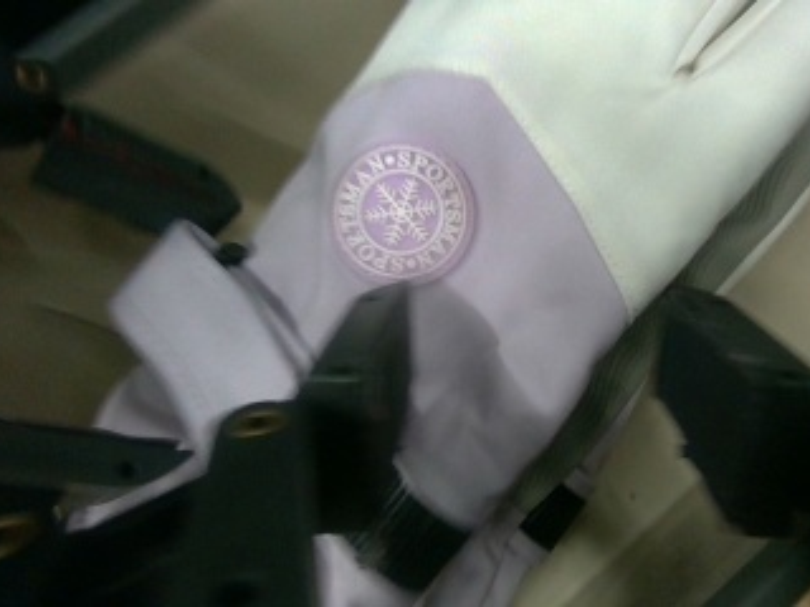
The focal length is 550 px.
- the round embossed emblem z distance from camera: 11.5 cm.
- gripper opening for the round embossed emblem: 2.9 cm.
